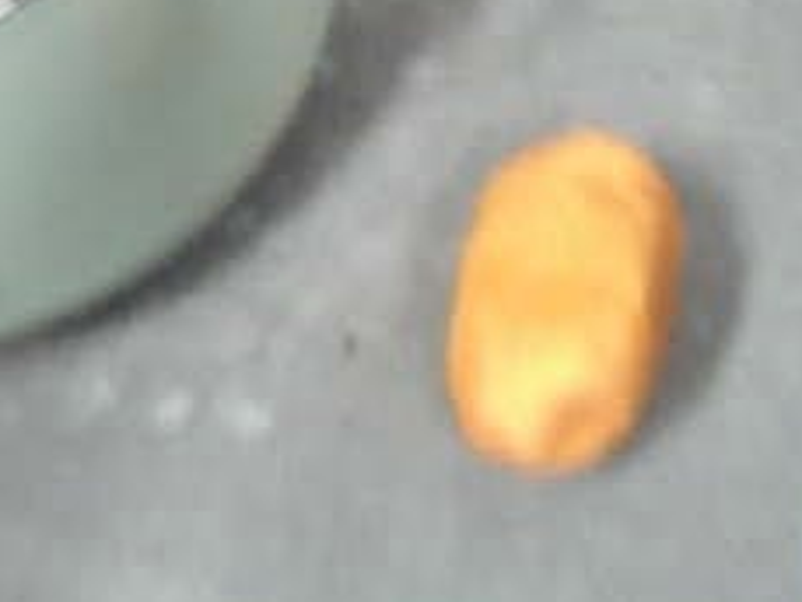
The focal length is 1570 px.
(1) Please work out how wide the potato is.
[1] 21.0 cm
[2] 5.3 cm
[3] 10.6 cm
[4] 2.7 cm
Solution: [2]
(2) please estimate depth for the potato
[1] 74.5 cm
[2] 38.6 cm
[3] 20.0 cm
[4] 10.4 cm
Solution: [2]
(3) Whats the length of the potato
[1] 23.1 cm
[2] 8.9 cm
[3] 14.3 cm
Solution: [2]
